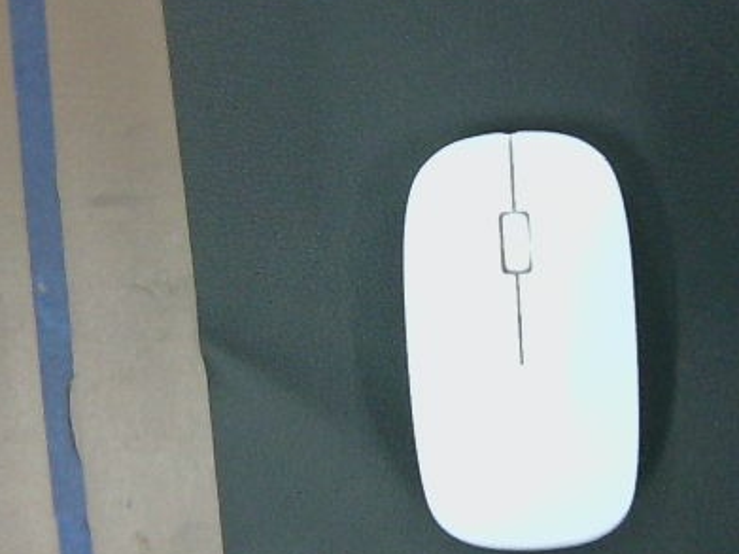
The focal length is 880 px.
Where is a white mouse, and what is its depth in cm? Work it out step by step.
Position in the image: (520, 311)
Edges: (510, 135), (533, 549)
Apparent span = √((533 − 510)² + (549 − 135)²) = 415 px
True span ≈ 11.0 cm
Distance from the camera = focal length × true span / apparent span = 880 × 11.0 / 415 = 23.3 cm
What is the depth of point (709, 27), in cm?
22.8
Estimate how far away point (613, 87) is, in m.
0.232
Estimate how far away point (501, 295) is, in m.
0.221
